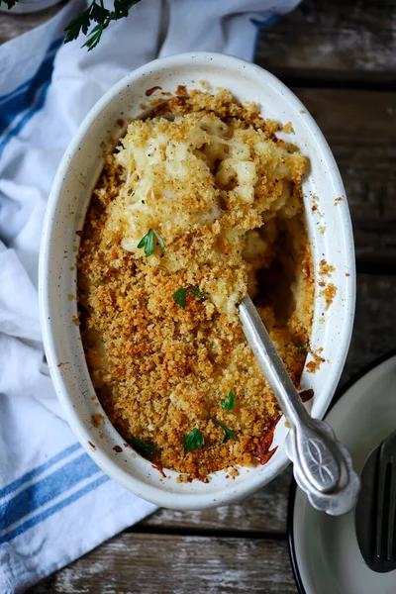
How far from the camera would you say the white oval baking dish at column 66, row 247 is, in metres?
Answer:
0.607 metres or so.
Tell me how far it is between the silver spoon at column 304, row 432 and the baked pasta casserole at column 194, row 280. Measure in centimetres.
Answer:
About 10.6 centimetres apart.
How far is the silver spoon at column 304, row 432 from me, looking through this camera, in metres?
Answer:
About 0.557 metres from the camera.
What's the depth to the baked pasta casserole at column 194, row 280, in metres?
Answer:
About 0.587 metres from the camera.
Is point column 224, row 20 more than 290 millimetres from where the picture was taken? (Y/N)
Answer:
Y
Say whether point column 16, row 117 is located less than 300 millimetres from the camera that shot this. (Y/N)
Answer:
N
